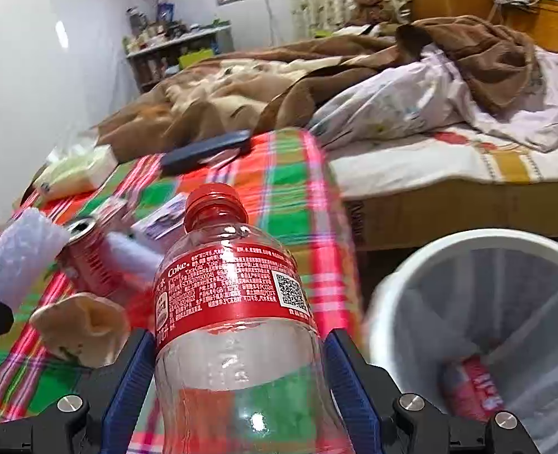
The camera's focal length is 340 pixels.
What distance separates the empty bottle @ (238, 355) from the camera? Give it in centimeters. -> 9.0 centimeters
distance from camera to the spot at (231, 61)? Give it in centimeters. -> 155.2 centimeters
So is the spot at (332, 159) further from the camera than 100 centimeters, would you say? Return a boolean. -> false
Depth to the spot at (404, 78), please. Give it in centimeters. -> 70.1 centimeters
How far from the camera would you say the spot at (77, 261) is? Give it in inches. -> 9.6 inches
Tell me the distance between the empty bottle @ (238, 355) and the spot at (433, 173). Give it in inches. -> 24.7 inches
